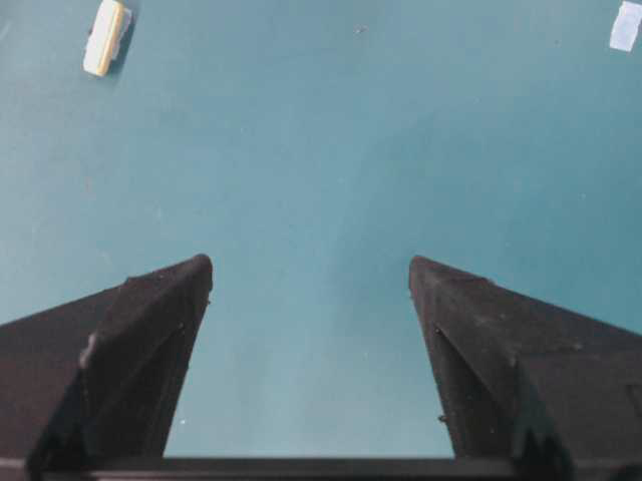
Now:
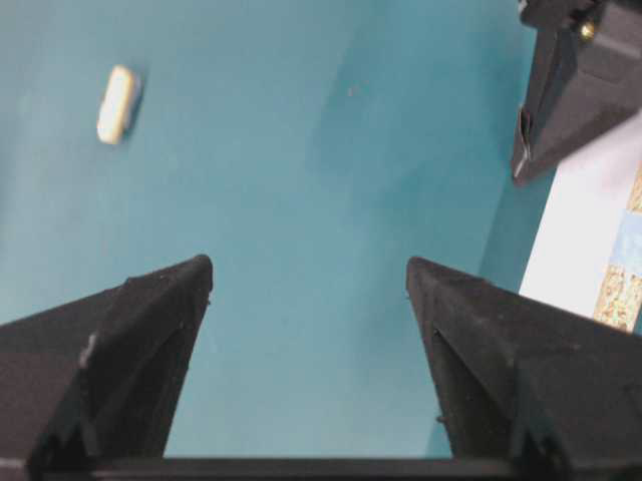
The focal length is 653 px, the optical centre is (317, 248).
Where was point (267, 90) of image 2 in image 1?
[268, 28]
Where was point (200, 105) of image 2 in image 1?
[195, 40]
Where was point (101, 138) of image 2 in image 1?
[87, 70]
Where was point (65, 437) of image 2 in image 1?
on the gripper
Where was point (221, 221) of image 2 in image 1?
[213, 167]
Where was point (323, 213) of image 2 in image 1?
[322, 164]
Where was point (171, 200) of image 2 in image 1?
[160, 142]
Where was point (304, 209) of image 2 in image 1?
[302, 158]
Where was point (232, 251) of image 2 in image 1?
[223, 199]
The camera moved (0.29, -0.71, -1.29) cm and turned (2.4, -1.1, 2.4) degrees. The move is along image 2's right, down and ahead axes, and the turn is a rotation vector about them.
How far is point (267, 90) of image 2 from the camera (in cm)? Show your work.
Same point in image 1: (268, 28)
Lens distortion: small
With the camera's turn undone = (268, 28) rotated by (-2.4, 1.1, -2.4) degrees = (273, 60)
Shift in y = 60 - 90 = -30 px
Pixels from centre = 60 - 248 = -188 px
Depth = (focal length * move down - pixels from centre * move ahead) / shift = (653 * (-0.71) - (-188) * (-1.29)) / (-30) = (-463.63 - 242.52) / (-30) = -706.15 / (-30) = 23.5 cm
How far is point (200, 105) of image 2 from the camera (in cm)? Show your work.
Same point in image 1: (195, 40)
Lens distortion: small
With the camera's turn undone = (195, 40) rotated by (-2.4, 1.1, -2.4) degrees = (201, 75)
Shift in y = 75 - 105 = -30 px
Pixels from centre = 75 - 248 = -173 px
Depth = (focal length * move down - pixels from centre * move ahead) / shift = (653 * (-0.71) - (-173) * (-1.29)) / (-30) = (-463.63 - 223.17) / (-30) = -686.8 / (-30) = 22.9 cm
